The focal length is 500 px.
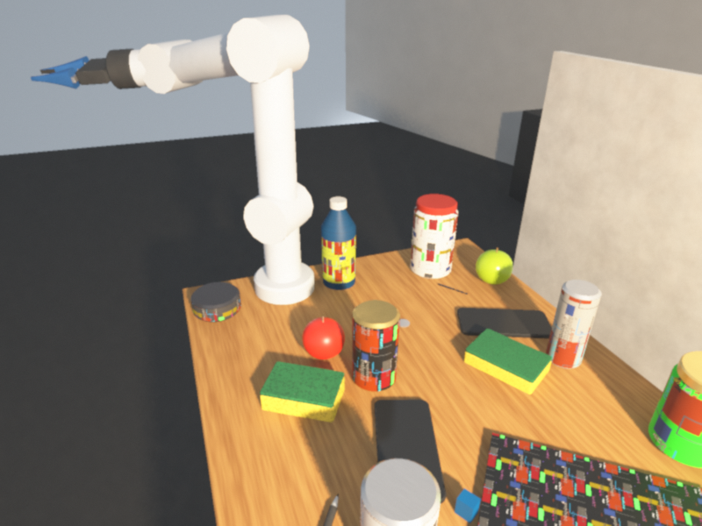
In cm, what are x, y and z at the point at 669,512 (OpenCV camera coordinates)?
(35.1, 27.5, 55.2)

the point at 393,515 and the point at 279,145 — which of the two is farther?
the point at 279,145

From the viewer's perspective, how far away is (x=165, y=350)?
2.130 m

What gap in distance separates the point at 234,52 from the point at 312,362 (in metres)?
0.479

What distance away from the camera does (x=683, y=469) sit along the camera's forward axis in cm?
61.4

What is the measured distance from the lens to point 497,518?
0.545 meters

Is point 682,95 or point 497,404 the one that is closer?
point 497,404

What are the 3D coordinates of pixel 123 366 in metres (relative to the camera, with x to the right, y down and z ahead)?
(-0.929, 0.421, 2.042)

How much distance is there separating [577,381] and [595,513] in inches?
9.09

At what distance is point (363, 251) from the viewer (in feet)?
9.555

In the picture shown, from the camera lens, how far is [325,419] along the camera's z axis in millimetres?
675

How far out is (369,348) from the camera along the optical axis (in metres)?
0.684

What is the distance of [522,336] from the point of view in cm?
83.6

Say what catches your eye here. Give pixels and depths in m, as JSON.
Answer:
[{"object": "jar", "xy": [433, 236], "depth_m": 0.950}, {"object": "phone", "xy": [505, 322], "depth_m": 0.863}, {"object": "sponge", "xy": [508, 360], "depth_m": 0.747}]

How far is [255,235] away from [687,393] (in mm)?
659

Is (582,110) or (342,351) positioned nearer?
(342,351)

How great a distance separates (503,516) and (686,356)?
29.9cm

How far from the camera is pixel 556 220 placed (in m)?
1.099
